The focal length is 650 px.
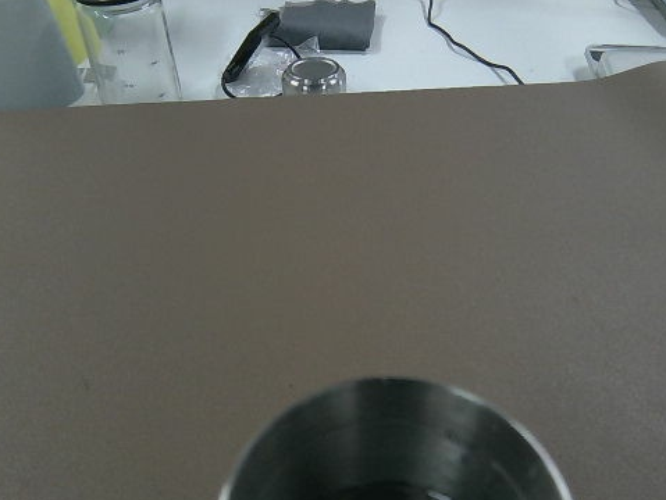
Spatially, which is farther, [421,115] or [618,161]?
[421,115]

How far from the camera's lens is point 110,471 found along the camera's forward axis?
0.716ft

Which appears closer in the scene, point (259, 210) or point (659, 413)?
point (659, 413)

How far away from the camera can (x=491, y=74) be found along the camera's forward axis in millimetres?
670

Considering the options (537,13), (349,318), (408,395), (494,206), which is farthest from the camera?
(537,13)

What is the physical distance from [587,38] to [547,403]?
0.616m

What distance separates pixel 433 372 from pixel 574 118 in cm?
21.8

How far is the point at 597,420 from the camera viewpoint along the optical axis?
0.228 metres

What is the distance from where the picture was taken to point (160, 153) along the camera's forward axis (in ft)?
1.223

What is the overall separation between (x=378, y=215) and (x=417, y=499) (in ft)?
0.720

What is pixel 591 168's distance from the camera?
1.143ft

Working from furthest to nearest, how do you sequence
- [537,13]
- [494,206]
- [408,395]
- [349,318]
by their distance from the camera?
1. [537,13]
2. [494,206]
3. [349,318]
4. [408,395]

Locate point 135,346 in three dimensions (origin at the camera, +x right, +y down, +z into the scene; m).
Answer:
(-0.080, 0.039, 0.261)

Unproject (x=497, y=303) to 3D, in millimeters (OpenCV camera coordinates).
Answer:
(70, 23, 273)

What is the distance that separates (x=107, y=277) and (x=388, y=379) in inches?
8.88

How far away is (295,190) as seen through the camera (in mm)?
341

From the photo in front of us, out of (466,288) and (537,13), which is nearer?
(466,288)

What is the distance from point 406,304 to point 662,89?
0.250 m

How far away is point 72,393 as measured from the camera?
24.4cm

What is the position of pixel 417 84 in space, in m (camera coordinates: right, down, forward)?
(0.086, -0.168, 0.657)

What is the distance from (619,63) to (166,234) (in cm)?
47.6

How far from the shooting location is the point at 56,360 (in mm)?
257

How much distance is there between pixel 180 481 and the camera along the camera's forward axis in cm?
21.4
